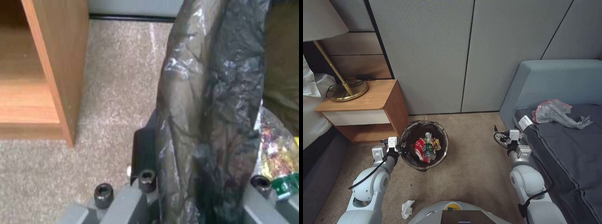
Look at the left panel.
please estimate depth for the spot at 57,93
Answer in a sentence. The camera is 38.3 centimetres from the spot at 57,93.
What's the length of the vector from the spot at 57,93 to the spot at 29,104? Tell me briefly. Just about 11.5 centimetres.
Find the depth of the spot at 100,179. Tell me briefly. Roughly 47.5 centimetres from the viewpoint.
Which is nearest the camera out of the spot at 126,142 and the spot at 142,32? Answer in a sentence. It's the spot at 126,142.
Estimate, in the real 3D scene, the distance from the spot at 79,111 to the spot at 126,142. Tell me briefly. Looks like 13.2 centimetres.
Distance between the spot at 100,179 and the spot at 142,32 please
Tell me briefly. Roughly 37.4 centimetres.
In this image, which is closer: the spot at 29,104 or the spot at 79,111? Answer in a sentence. Pretty sure it's the spot at 29,104.
